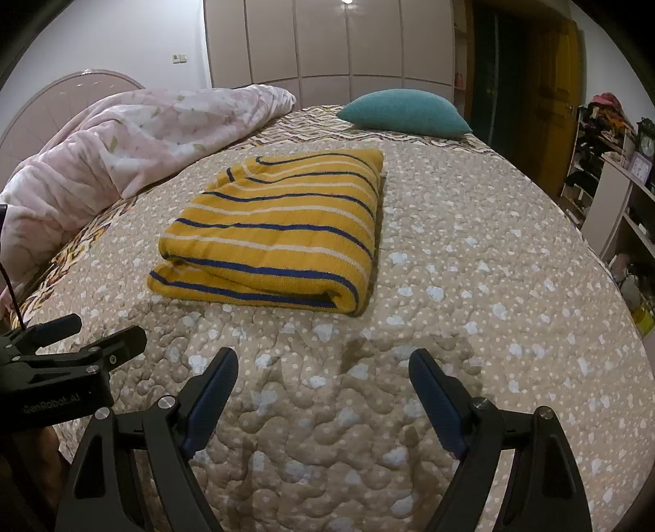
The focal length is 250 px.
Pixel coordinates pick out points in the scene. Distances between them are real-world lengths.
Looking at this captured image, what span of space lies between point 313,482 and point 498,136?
3.425 meters

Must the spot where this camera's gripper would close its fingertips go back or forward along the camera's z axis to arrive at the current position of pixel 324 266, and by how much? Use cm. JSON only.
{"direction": "forward", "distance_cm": 3.0}

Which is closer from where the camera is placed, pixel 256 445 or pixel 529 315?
pixel 256 445

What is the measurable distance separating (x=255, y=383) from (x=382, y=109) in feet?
2.607

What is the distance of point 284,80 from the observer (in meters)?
1.614

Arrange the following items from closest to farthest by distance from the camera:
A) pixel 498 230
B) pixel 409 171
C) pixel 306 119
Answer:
pixel 498 230, pixel 409 171, pixel 306 119

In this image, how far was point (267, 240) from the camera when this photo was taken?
7.38 inches

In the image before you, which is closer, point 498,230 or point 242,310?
point 242,310

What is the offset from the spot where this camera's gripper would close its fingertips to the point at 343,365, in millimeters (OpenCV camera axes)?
(12, 16, 25)

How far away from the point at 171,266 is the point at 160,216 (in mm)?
195

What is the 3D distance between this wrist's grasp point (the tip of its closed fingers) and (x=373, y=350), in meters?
0.047

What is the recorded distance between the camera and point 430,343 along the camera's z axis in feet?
0.530

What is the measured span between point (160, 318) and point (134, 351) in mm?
78

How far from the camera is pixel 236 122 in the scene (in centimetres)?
67.7

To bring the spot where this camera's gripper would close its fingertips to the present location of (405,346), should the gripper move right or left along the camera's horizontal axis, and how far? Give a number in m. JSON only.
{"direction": "right", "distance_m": 0.056}

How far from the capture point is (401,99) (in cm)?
60.6

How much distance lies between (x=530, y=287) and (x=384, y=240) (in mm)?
162

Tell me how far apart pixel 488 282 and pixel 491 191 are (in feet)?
0.820

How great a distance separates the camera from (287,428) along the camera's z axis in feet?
0.410

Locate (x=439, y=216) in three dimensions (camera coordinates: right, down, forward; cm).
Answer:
(14.3, -8.1, 27.8)

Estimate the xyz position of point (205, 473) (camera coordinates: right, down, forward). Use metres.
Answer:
(-0.068, 0.111, 0.103)

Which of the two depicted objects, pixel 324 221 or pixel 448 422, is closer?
pixel 448 422

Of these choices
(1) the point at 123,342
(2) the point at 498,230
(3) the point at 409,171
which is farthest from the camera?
(3) the point at 409,171

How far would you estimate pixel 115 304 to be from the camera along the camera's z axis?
0.208 metres

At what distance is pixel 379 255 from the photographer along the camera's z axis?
0.744 feet

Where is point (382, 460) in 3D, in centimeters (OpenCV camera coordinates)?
(3.3, 9.6, 10.9)

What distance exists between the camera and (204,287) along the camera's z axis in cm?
20.0
